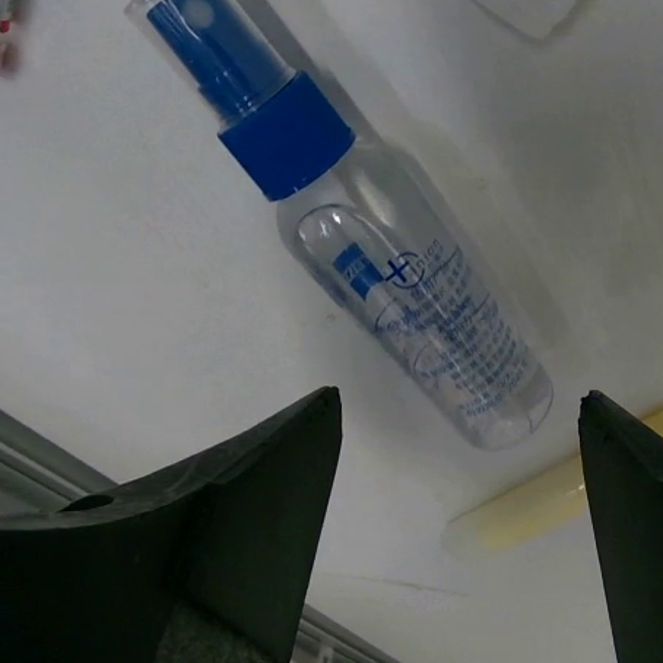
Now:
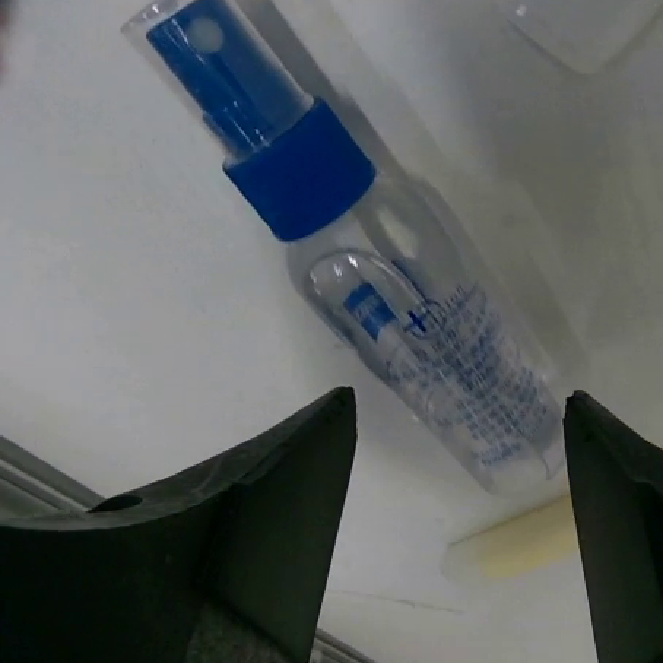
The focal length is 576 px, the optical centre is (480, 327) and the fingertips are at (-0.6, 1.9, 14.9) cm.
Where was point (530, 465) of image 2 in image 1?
[515, 420]
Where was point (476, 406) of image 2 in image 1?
[458, 356]
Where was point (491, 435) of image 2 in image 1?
[473, 385]
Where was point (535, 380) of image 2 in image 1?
[513, 334]
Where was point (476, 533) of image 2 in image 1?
[475, 507]
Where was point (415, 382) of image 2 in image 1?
[398, 333]
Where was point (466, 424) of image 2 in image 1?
[449, 373]
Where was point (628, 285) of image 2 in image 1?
[598, 244]
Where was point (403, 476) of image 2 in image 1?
[398, 449]
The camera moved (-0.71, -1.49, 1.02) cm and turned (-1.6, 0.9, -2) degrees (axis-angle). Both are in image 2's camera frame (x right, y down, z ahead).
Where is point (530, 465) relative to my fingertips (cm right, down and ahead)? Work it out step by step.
Same point in image 1: (515, 420)
Lens distortion: small
With the camera's turn undone = (515, 420) rotated by (1.6, -0.9, 2) degrees = (503, 405)
Disparity in y = 405 − 465 = -60 px
Pixels from centre = 405 − 327 = 78 px
Depth = (focal length × move down − pixels from centre × move ahead) / disparity = (576 × (-1.49) − 78 × 1.02) / (-60) = (-858.24 − 79.56) / (-60) = -937.8 / (-60) = 15.6 cm
Right of the camera = (x − centre x) × depth / focal length = (530 − 480) × 15.6 / 576 = 1.4 cm
Down from the camera = (y − centre y) × depth / focal length = (465 − 327) × 15.6 / 576 = 3.7 cm
From the fingertips = (right, down, depth) − fingertips = (1.4, 3.7, 15.6) − (-0.6, 1.9, 14.9) = (2.0, 1.8, 0.7) cm
Would closing now pinch that exact spot? maybe
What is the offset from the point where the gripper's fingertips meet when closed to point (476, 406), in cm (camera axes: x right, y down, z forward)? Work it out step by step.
Same point in image 1: (458, 356)
Lens distortion: small
With the camera's turn undone = (458, 356) rotated by (1.6, -0.9, 2) degrees = (448, 339)
Disparity in y = 339 − 406 = -67 px
Pixels from centre = 339 − 327 = 12 px
Depth = (focal length × move down − pixels from centre × move ahead) / disparity = (576 × (-1.49) − 12 × 1.02) / (-67) = (-858.24 − 12.24) / (-67) = -870.48 / (-67) = 13.0 cm
Right of the camera = (x − centre x) × depth / focal length = (476 − 480) × 13.0 / 576 = -0.1 cm
Down from the camera = (y − centre y) × depth / focal length = (406 − 327) × 13.0 / 576 = 1.8 cm
From the fingertips = (right, down, depth) − fingertips = (-0.1, 1.8, 13.0) − (-0.6, 1.9, 14.9) = (0.5, -0.1, -1.9) cm
Would closing now pinch that exact spot? maybe
